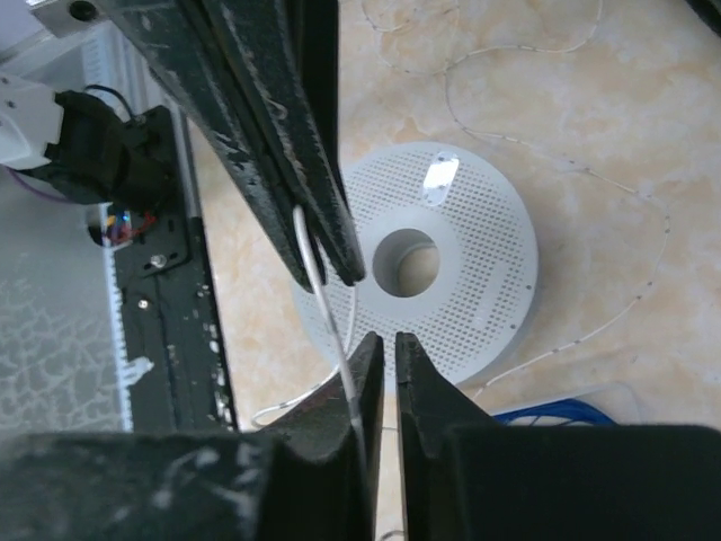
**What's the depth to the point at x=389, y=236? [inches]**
15

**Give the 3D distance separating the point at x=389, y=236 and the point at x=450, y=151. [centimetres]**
8

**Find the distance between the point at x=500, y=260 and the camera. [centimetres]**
35

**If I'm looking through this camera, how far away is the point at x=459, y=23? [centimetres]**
47

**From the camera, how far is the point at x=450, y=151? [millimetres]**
379

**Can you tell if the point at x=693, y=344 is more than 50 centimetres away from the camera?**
No

